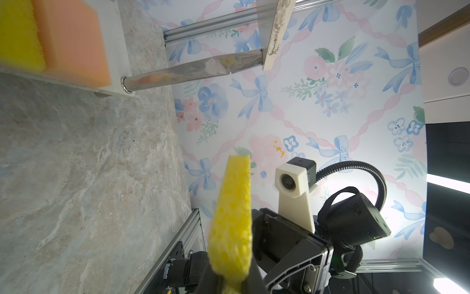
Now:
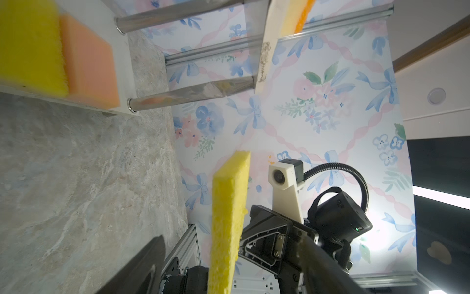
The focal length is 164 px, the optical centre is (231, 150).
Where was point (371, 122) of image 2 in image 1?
[388, 104]
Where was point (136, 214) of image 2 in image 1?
[137, 201]
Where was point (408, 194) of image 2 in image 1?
[421, 182]
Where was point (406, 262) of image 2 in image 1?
[412, 249]
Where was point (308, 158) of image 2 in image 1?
[316, 144]
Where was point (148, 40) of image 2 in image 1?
[144, 11]
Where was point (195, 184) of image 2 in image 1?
[198, 169]
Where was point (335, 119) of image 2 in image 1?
[348, 101]
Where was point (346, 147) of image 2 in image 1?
[358, 131]
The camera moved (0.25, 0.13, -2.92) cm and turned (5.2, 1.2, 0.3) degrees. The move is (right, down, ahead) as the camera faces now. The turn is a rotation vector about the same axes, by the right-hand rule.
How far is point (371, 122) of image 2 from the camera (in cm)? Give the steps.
In image 1: (388, 104)
Lens distortion: small
Corrected for the turn = (388, 104) rotated by (-5.2, -1.2, -0.3) degrees = (378, 120)
Disparity in x = 378 - 371 = 7 px, too small to triangulate
Depth by eye ~ 68.1 cm
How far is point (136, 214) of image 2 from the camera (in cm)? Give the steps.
In image 1: (137, 201)
Lens distortion: small
Corrected for the turn = (137, 201) rotated by (-5.2, -1.2, -0.3) degrees = (129, 219)
Disparity in x = 129 - 136 = -7 px, too small to triangulate
Depth by eye ~ 42.0 cm
